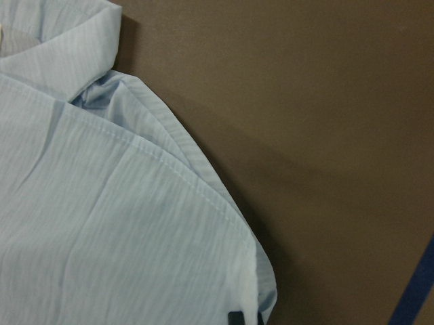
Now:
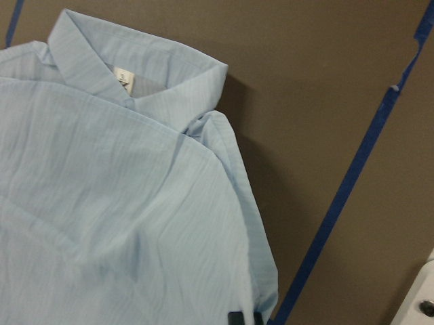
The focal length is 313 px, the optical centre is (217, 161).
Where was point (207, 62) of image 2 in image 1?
moved
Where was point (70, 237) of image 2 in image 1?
out of view
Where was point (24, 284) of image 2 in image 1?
out of view
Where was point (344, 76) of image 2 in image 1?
out of view
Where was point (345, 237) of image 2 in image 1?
out of view
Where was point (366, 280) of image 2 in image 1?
out of view
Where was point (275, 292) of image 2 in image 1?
moved
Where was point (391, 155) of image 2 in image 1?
out of view
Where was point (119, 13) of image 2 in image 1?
out of view
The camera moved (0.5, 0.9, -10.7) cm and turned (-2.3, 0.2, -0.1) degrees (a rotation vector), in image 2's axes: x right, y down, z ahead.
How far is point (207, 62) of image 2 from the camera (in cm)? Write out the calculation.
In image 1: it moved, so can't triangulate
Depth by eye ≈ 28.2 cm
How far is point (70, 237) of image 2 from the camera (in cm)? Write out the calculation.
In image 1: out of view, so can't triangulate
Depth by eye ≈ 29.9 cm
